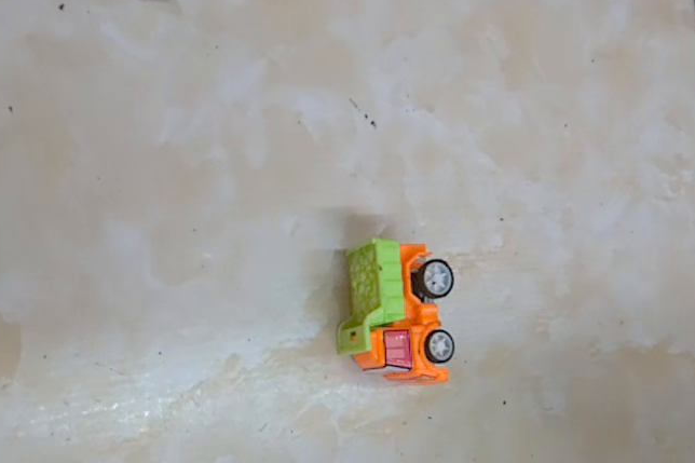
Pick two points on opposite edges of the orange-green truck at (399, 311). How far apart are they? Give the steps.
Physical span ≈ 4.5 cm
Opposite edges: (391, 380), (407, 244)
Span in the image = √((407 - 391)² + (380 - 244)²) = 137 px
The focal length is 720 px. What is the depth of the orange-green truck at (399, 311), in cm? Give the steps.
Distance = focal length · physical span / span in the image = 720 · 4.5 / 137 = 23.6 cm
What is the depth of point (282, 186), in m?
0.27
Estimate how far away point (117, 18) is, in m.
0.25
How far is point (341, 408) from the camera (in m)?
0.27
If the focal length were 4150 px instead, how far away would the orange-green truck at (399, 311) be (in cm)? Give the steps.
Distance = focal length · physical span / span in the image = 4150 · 4.5 / 137 = 136.3 cm
